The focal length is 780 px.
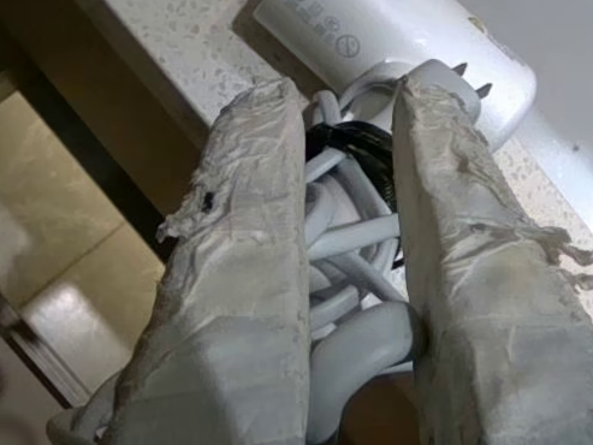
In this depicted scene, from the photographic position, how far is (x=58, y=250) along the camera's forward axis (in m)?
1.10

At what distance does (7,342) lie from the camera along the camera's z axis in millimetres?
835

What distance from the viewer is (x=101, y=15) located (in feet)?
1.17

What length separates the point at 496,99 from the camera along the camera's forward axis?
324mm

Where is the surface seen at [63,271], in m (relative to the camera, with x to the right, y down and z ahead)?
(-0.338, 0.069, 1.112)

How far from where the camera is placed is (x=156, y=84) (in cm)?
36.5

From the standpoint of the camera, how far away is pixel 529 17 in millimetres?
610

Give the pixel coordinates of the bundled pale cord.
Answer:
[348, 223]

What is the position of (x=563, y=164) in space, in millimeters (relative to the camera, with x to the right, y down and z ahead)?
(204, -46, 593)

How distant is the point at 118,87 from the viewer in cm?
46.6

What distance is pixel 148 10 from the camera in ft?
1.15

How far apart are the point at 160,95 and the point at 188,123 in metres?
0.02
